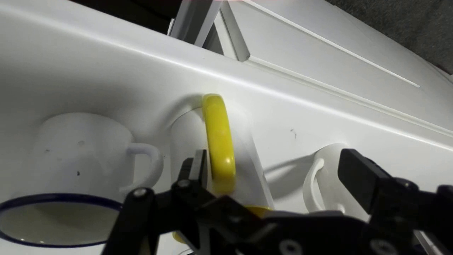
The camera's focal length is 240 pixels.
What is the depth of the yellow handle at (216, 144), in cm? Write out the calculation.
Actual size ≈ 1.5 cm
Endpoints: (208, 146), (232, 142)
Size in pixels = √((232 − 208)² + (146 − 142)²) = 24 px
Depth = focal length × actual size ÷ size in pixels = 240 × 1.5 ÷ 24 = 15.0 cm
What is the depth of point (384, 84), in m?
0.462
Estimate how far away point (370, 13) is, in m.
1.185
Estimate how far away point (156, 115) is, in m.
0.215
